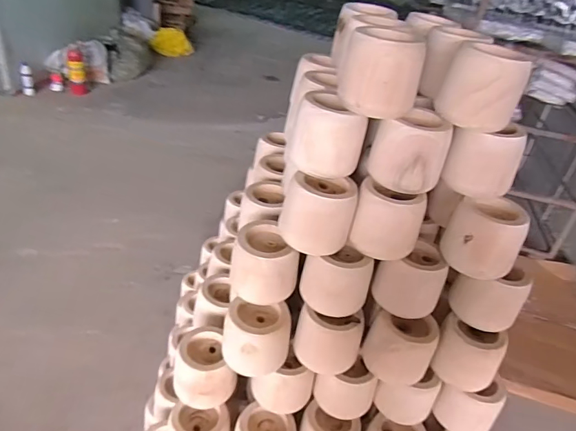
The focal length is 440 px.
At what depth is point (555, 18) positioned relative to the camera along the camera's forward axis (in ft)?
6.186

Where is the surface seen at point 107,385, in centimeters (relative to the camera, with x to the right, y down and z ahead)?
(-62.3, 58.7, 151.9)

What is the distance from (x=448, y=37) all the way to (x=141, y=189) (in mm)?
1988

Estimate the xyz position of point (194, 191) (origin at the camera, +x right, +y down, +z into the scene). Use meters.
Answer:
(-0.547, -0.137, 2.564)

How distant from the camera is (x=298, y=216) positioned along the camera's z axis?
0.807m

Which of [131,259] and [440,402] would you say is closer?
[440,402]

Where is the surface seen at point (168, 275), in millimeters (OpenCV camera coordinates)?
(-543, 274, 1995)

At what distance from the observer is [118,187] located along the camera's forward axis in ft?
7.964

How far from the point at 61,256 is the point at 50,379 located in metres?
0.605

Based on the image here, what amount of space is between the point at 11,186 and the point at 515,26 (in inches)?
97.52

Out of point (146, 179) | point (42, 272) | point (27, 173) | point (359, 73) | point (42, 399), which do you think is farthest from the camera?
point (146, 179)

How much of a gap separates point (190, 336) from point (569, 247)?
212.2cm

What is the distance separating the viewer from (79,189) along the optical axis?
2.301 metres

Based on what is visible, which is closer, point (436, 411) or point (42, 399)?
point (436, 411)

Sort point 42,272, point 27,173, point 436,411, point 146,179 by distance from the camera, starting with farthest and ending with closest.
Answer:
point 146,179
point 27,173
point 42,272
point 436,411

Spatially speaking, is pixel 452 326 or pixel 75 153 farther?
pixel 75 153

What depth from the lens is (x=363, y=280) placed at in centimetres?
86.6

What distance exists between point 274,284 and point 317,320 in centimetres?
11.5

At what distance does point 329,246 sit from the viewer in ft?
2.728

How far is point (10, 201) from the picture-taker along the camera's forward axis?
2063 millimetres

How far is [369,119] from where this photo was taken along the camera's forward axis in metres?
0.803

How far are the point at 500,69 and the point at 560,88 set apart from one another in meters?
2.053

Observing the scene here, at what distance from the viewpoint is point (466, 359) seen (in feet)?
2.977
